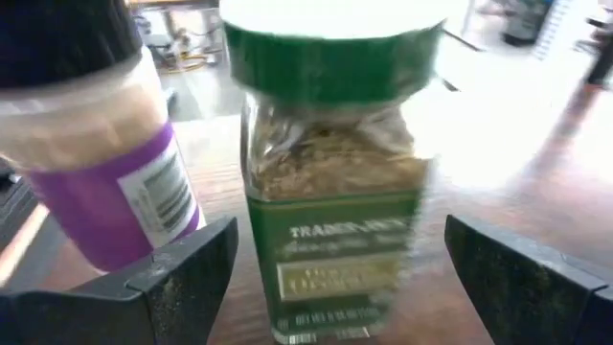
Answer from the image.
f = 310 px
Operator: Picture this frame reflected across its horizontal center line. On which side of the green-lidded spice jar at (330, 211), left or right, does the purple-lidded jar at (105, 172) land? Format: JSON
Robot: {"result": "left"}
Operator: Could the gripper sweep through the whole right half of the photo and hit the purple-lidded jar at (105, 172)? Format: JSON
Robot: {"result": "no"}
